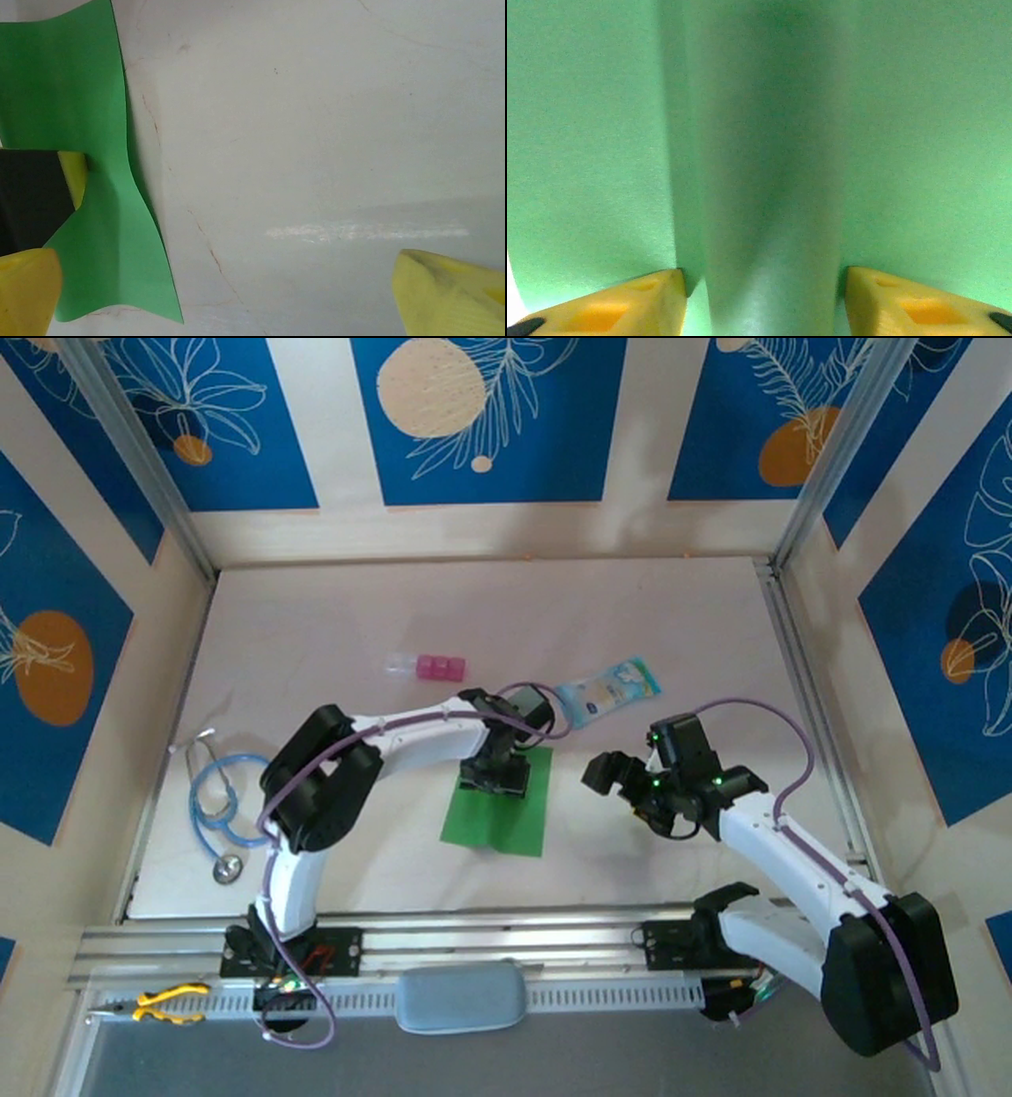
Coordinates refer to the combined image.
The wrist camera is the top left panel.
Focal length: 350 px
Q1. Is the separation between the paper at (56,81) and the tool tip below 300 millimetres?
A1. Yes.

